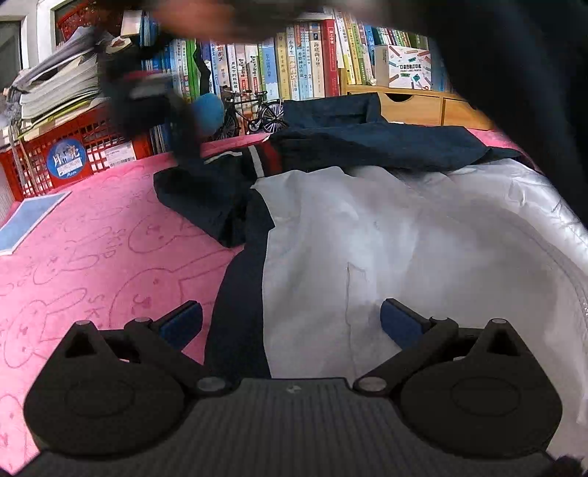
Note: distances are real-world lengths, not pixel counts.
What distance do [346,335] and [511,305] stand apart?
0.353 feet

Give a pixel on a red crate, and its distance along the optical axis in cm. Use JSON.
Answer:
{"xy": [74, 150], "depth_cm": 36.3}

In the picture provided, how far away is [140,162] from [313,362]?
0.427 metres

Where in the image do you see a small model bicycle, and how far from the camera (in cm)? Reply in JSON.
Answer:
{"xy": [254, 110], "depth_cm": 46.9}

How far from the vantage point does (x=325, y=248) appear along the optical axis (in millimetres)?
174

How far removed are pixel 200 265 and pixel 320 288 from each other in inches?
3.87

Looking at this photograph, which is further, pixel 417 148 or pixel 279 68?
pixel 279 68

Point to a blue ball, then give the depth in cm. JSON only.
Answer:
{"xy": [210, 110], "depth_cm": 39.9}

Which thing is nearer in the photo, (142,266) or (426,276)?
(426,276)

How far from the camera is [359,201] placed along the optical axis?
221mm

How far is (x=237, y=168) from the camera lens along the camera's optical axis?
0.306 m

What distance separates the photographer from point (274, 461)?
3.7cm

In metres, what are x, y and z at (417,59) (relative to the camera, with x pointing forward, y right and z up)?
(0.439, 0.259, 0.371)

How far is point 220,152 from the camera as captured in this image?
0.379m

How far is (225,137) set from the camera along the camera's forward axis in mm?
452

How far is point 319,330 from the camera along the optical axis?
0.417ft

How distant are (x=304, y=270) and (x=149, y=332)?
0.098m

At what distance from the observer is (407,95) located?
485 mm

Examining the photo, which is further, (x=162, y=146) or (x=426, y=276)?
(x=162, y=146)

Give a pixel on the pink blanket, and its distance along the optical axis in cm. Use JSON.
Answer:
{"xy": [92, 250], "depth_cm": 22.2}

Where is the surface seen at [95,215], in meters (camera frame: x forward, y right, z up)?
(0.280, -0.247, 0.028)
